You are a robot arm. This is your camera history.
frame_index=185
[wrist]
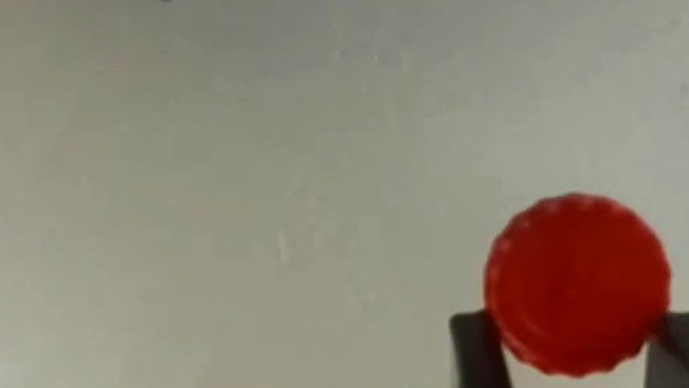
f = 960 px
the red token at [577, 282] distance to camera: 159 millimeters
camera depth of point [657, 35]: 369 millimeters
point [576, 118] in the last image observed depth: 372 millimeters
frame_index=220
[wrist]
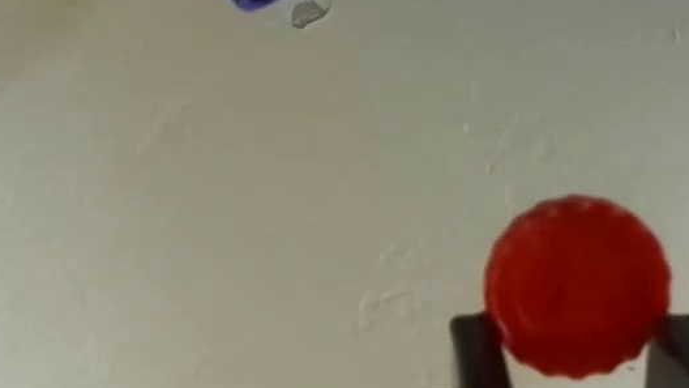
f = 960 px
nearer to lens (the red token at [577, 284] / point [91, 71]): The red token at [577, 284]
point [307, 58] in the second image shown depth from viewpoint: 354 millimeters
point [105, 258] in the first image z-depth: 395 millimeters
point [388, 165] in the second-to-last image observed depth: 381 millimeters
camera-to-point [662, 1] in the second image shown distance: 340 millimeters
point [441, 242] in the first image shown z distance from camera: 377 millimeters
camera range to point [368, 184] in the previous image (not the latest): 382 millimeters
